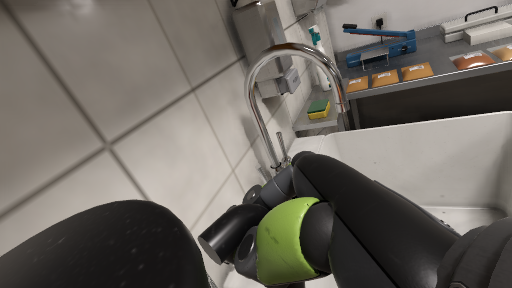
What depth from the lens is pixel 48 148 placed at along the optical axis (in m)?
0.269

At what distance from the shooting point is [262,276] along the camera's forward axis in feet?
0.341

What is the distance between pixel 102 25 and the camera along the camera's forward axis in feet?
1.099

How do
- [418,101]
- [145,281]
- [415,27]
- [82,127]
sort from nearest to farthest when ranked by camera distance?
[145,281]
[82,127]
[415,27]
[418,101]

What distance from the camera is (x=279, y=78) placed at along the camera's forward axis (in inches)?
25.87

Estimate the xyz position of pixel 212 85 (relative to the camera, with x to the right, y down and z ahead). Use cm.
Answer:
(-9.4, -12.6, 52.6)

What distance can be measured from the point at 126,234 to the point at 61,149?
10.09 inches

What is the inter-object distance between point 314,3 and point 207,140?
0.826m

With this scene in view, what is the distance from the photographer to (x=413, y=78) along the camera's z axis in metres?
1.048

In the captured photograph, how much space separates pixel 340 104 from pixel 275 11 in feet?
1.082

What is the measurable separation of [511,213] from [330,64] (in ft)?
2.316

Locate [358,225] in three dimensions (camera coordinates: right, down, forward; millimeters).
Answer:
(30, 24, 71)

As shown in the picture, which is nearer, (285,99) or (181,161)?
(181,161)

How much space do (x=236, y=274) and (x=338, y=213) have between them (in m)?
0.478

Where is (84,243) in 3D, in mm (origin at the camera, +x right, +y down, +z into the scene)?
(-69, 40, 98)

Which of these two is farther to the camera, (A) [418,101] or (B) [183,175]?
(A) [418,101]

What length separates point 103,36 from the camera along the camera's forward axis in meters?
0.335

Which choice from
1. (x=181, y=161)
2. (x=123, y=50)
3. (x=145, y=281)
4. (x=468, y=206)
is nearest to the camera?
(x=145, y=281)

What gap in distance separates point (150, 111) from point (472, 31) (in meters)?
1.494

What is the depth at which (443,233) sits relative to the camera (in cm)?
6.5

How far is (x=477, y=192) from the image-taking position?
729 mm

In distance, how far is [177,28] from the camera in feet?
1.493
